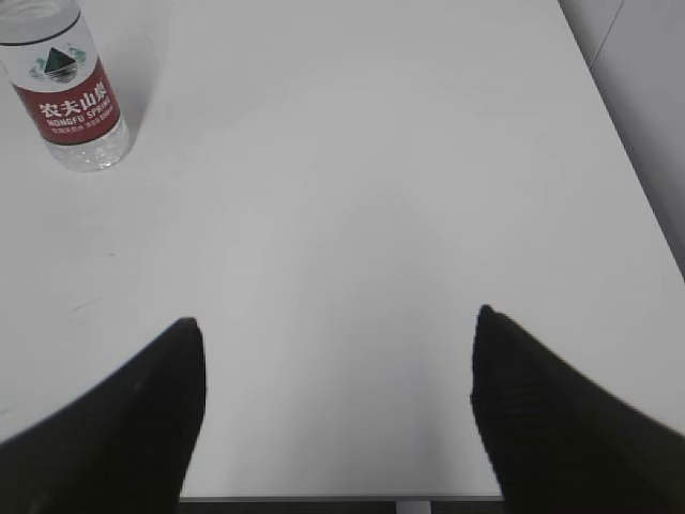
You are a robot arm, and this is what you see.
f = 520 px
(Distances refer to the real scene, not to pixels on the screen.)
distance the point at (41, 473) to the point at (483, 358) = 3.2 inches.
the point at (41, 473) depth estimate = 2.6 inches.
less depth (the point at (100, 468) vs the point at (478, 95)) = The point at (100, 468).
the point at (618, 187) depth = 18.2 inches.
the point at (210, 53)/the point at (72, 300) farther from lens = The point at (210, 53).
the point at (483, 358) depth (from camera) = 4.4 inches.
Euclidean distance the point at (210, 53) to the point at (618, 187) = 16.3 inches.
